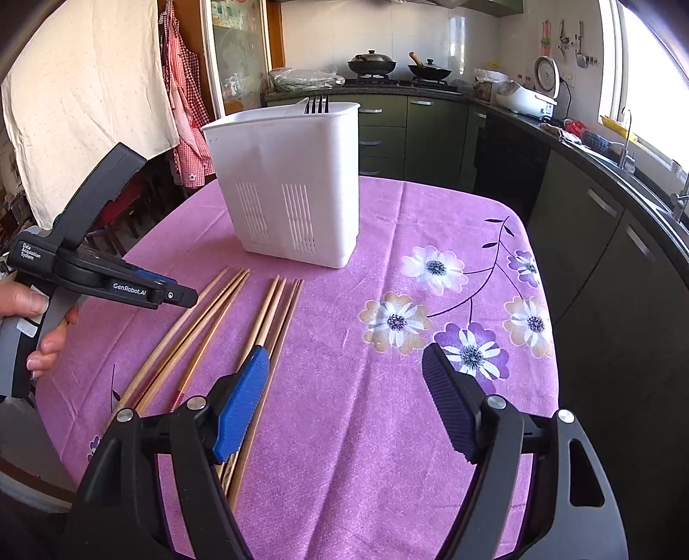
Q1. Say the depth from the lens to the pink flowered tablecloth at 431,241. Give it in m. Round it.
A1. About 0.30 metres

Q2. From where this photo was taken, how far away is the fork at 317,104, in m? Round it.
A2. About 0.20 metres

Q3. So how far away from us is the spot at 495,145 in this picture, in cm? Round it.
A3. About 100 centimetres

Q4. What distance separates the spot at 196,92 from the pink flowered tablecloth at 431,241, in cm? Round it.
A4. About 123 centimetres

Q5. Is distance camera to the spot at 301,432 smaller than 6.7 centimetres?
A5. No

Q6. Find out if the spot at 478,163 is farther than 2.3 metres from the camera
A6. No

